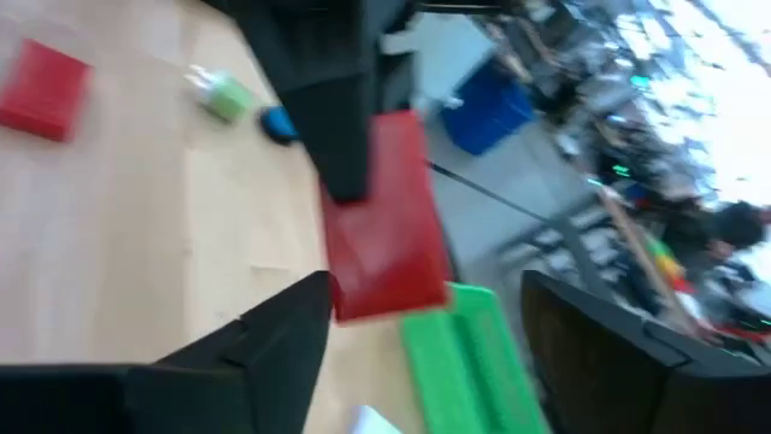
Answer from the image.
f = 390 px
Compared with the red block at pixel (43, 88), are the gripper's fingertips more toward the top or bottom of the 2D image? bottom
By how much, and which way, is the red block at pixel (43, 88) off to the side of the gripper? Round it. left 9 in
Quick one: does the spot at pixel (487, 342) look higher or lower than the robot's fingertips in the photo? lower
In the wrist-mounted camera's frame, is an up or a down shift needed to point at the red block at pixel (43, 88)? up
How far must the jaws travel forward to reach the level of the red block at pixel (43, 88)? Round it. ~6 in
